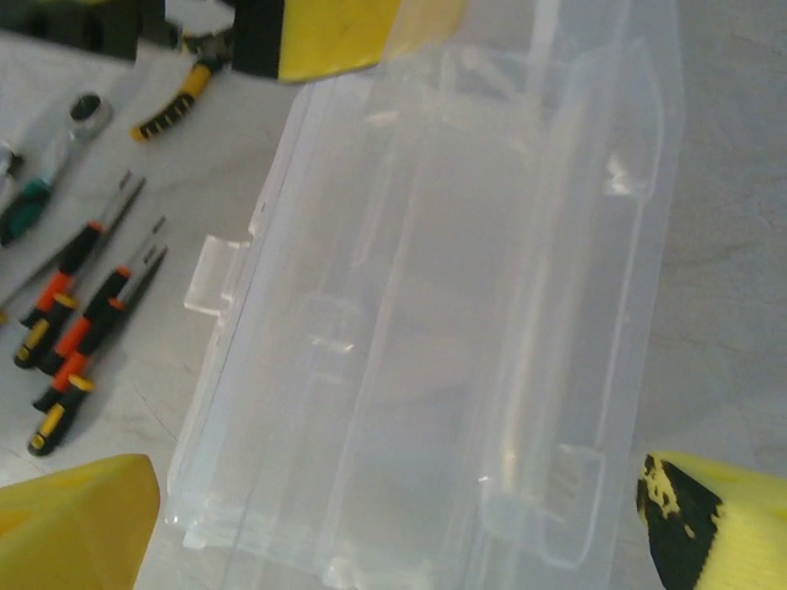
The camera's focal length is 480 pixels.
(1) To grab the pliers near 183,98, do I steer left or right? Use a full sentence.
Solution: Relative to my fingers, the pliers near 183,98 is on my left.
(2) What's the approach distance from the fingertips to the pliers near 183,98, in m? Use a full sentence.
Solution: In the gripper's forward direction, the gap from the tips to the pliers near 183,98 measures 0.363 m.
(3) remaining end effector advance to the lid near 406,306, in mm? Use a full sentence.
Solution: The gripper's remaining advance to be level with the lid near 406,306 is 228 mm.
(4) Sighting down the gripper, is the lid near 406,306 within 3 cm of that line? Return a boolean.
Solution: False
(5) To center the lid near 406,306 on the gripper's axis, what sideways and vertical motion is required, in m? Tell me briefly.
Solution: Go 0.010 m right and 0.081 m down.
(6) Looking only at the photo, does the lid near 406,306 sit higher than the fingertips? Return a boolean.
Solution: True.
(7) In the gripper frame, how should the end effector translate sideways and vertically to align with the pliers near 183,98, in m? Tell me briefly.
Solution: Shift 0.173 m left and 0.044 m up.
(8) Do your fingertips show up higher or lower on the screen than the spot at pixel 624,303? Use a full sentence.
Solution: In the frame, the fingertips appear lower than the spot at pixel 624,303.
